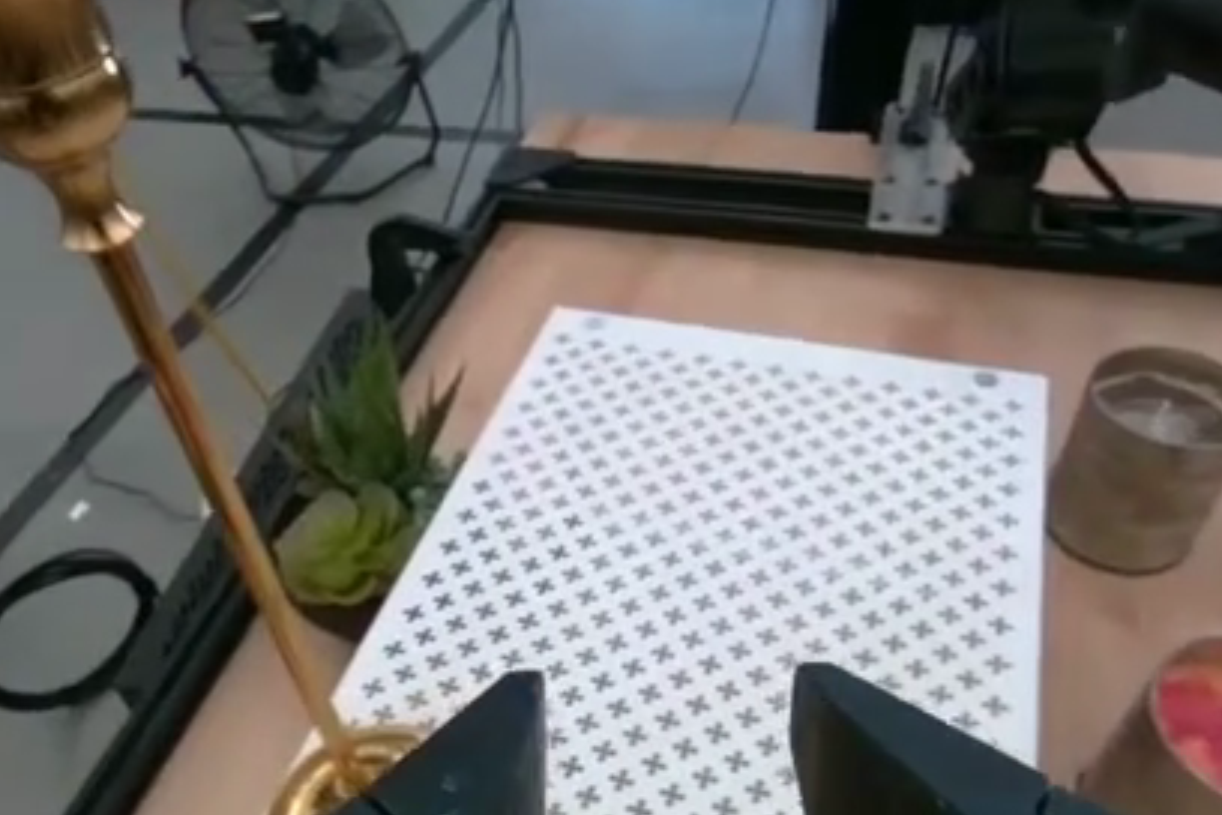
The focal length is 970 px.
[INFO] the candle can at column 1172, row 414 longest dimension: 0.114 m.
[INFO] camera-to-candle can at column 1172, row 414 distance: 0.461 m.
